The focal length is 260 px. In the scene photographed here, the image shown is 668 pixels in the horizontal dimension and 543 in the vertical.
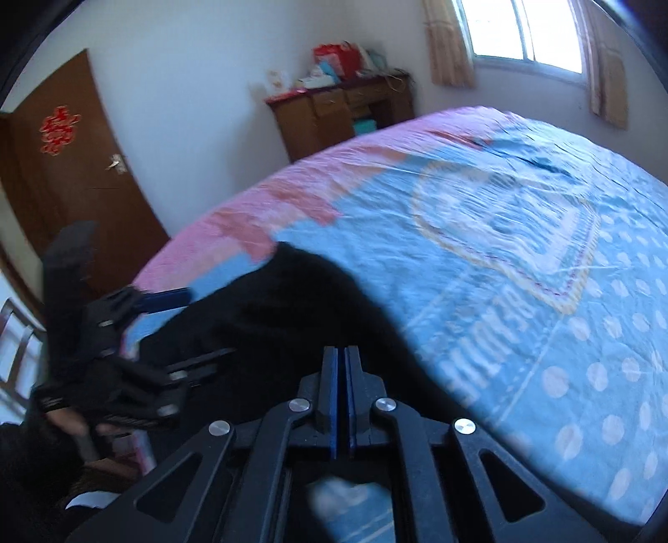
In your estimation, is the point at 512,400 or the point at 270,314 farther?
the point at 270,314

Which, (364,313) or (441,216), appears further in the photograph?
(441,216)

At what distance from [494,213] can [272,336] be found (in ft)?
1.126

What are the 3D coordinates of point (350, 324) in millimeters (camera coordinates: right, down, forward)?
(13, 36, 244)

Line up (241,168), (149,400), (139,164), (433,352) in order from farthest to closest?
(241,168), (139,164), (433,352), (149,400)

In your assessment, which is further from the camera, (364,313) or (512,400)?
(364,313)

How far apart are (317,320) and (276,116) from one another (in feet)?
6.975

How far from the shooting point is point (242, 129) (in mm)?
1685

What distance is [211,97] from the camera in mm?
1375

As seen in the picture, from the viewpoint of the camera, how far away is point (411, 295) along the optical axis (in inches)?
10.13

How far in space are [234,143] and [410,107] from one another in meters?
1.580

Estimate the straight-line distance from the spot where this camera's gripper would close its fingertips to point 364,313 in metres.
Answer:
0.116

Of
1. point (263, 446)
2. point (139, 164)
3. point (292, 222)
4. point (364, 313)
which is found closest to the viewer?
point (263, 446)

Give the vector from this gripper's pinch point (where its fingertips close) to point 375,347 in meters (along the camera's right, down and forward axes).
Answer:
(0.033, 0.018, 0.095)

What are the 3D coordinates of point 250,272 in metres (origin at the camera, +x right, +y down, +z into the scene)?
(-0.114, -0.018, 0.328)

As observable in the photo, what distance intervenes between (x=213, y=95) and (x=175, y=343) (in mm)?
2025

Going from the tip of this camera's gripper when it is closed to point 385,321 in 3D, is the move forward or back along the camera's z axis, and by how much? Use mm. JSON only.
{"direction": "forward", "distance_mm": 106}

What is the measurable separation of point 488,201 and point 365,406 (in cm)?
38.4

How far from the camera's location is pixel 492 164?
41.7cm

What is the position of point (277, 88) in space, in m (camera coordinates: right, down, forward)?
(-0.459, -1.552, 1.535)

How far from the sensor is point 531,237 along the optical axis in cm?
26.7

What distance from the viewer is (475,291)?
9.42 inches

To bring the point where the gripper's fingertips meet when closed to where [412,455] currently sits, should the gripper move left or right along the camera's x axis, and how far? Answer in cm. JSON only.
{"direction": "right", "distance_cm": 2.0}

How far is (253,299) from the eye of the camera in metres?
0.293

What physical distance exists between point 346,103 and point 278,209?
1643 mm

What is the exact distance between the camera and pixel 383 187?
0.419m

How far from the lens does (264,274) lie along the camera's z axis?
0.320 m
